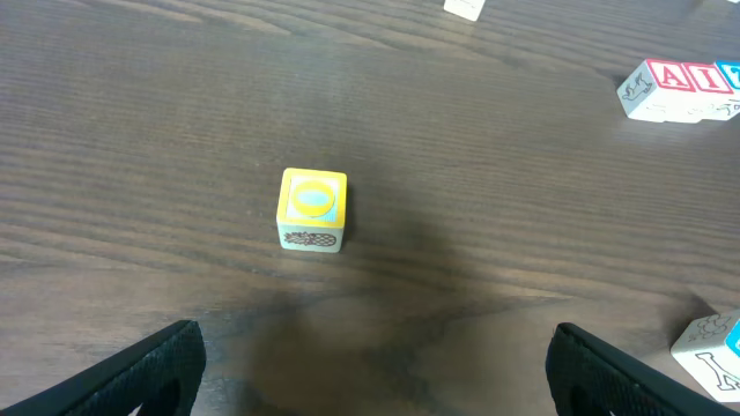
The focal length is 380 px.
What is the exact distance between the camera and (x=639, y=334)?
19.5 cm

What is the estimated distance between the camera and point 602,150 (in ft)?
0.842

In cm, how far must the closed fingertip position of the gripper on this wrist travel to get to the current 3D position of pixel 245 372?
9.3

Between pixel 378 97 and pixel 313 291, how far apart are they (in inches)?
5.37

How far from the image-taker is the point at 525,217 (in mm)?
221

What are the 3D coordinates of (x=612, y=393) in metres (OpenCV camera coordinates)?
(0.045, 0.035, 0.071)

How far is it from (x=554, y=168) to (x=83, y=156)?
275mm

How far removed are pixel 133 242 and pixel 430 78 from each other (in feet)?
0.687

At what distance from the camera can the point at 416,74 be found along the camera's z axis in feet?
0.873

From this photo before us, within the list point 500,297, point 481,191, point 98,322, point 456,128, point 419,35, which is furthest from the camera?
point 419,35

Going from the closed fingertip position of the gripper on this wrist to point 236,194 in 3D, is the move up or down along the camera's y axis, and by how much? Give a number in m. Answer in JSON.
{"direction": "up", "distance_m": 0.041}

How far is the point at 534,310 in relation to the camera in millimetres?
194

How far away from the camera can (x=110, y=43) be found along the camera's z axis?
0.781 ft

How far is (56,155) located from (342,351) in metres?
0.181

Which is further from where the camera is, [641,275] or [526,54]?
[526,54]

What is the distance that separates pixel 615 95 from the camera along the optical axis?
0.288 m

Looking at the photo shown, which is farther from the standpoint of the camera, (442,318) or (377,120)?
(377,120)

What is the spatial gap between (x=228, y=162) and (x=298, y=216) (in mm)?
70

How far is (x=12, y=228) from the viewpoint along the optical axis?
0.575ft

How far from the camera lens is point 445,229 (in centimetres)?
20.9

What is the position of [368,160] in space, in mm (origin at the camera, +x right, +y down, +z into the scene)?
(-3, -29, 224)

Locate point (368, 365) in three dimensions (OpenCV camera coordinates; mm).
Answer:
(-2, 71, 169)

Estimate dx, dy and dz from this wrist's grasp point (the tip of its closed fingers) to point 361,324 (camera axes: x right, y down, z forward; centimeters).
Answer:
(-0.5, 2.1, 8.2)

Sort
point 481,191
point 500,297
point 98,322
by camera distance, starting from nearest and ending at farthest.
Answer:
point 98,322 < point 500,297 < point 481,191

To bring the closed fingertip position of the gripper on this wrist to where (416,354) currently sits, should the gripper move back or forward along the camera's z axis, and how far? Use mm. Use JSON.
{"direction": "forward", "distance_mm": 80}

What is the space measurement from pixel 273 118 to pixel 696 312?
0.267 m

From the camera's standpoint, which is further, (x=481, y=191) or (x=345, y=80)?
(x=345, y=80)
